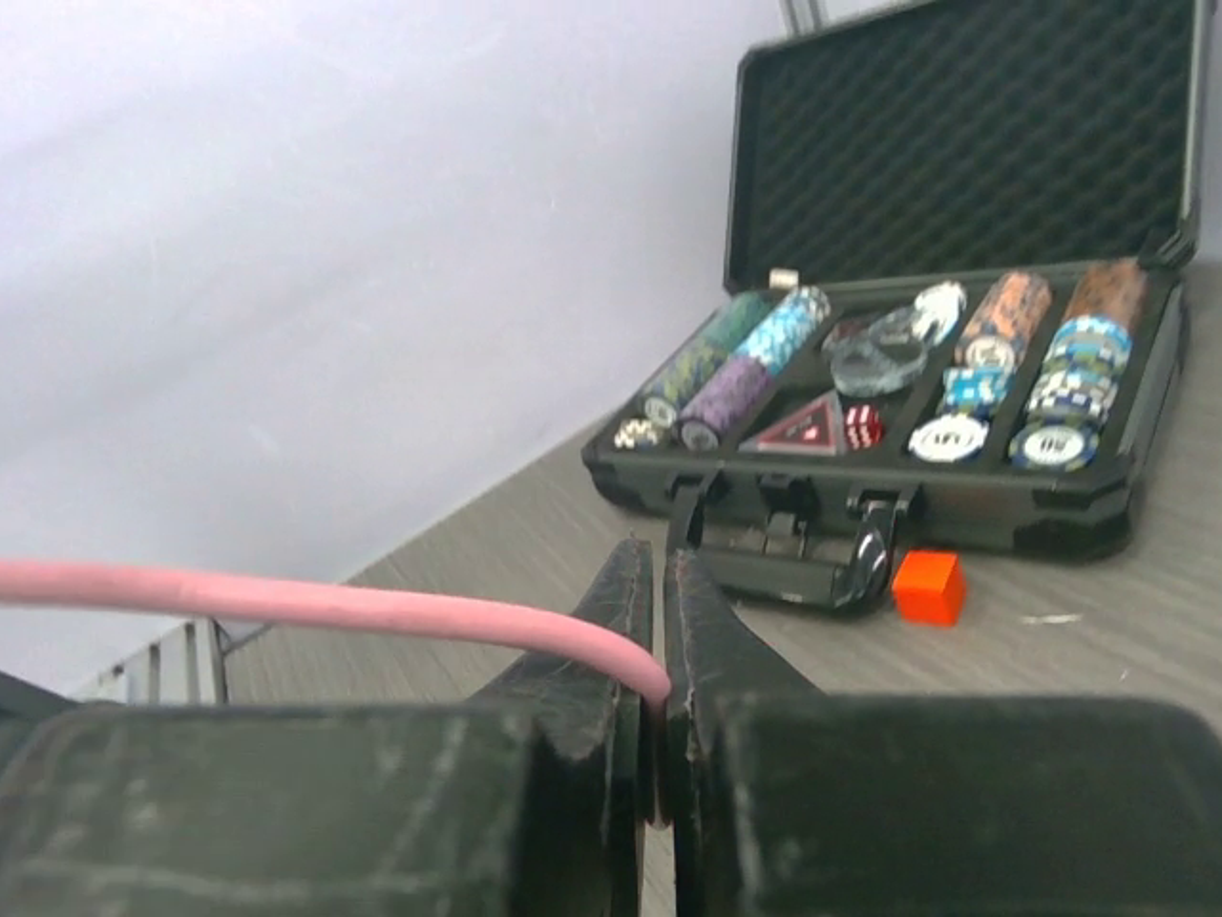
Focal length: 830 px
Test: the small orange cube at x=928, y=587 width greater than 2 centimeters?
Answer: Yes.
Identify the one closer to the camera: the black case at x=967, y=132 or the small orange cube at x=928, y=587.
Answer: The small orange cube.
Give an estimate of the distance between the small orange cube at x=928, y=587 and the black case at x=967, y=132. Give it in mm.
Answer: 359 millimeters.
